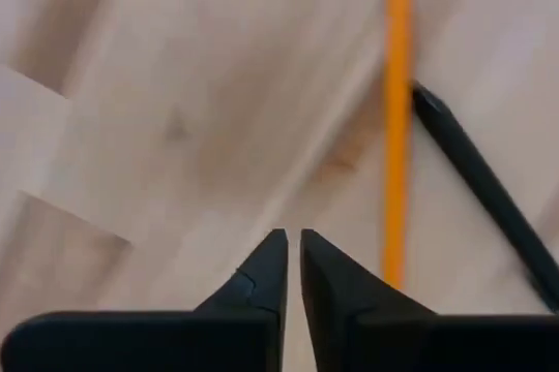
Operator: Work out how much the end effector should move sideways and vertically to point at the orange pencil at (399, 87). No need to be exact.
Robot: 1 inch to the right / 2 inches up
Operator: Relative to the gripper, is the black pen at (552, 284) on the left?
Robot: No
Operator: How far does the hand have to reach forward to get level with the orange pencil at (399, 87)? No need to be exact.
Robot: 1 inch
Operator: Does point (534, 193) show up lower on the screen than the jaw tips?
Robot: No
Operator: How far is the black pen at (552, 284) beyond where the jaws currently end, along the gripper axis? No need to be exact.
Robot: 1 inch
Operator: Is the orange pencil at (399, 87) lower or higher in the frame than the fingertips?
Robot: Higher
